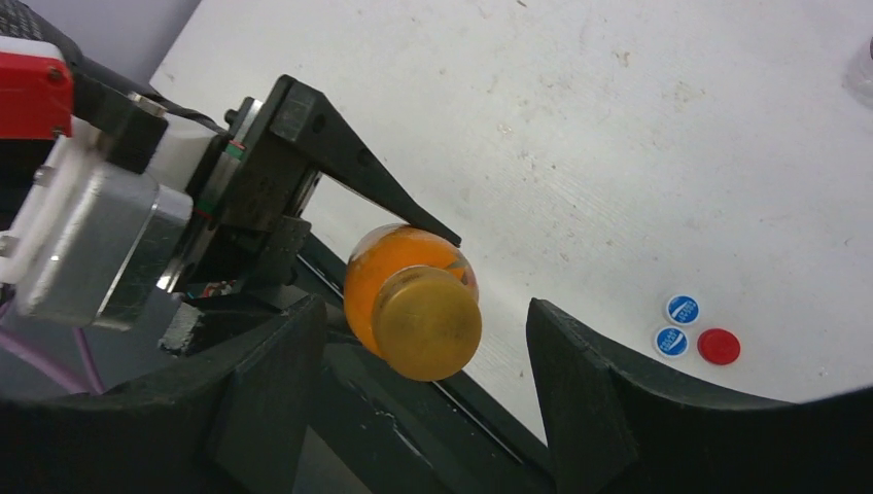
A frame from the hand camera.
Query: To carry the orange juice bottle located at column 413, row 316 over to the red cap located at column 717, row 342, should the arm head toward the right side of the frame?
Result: Yes.
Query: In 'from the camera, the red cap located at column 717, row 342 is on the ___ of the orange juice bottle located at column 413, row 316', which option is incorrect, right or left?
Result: Left.
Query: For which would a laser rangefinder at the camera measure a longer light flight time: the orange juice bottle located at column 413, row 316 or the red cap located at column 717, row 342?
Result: The red cap.
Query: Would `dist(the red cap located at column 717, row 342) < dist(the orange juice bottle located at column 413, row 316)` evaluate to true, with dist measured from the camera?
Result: No.
